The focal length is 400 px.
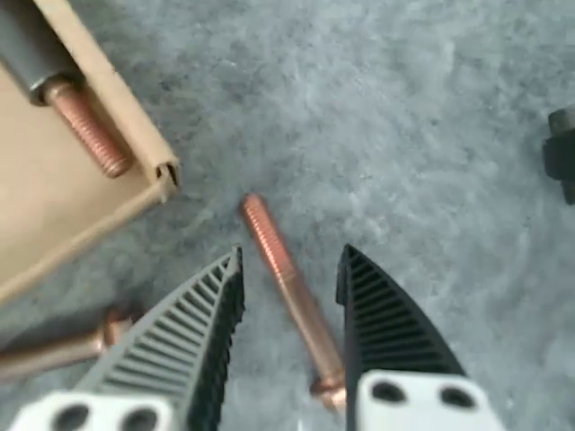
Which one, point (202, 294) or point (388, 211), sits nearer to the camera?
point (202, 294)

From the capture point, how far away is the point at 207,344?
9.2cm

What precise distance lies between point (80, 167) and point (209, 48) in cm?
6.4

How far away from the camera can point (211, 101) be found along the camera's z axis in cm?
15.1

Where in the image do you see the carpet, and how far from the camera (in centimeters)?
(404,108), 15.9 centimeters

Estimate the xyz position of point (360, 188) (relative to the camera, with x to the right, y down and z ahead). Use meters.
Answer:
(0.028, -0.012, 0.155)

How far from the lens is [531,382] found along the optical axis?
0.155 m

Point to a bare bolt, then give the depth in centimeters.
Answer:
(289, 297), 14.1 centimeters

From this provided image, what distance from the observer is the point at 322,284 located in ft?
0.490

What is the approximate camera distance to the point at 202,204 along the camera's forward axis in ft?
0.482

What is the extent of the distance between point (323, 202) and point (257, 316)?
4.9 centimetres

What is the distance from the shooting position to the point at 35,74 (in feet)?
0.424

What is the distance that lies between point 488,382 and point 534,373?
19 millimetres

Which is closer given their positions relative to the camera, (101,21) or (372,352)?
(372,352)

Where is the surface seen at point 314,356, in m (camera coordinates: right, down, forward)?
(0.010, 0.048, 0.141)

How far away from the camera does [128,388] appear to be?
0.079 meters

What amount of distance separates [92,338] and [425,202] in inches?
5.00

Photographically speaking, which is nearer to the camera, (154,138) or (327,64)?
(154,138)

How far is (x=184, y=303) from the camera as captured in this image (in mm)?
102
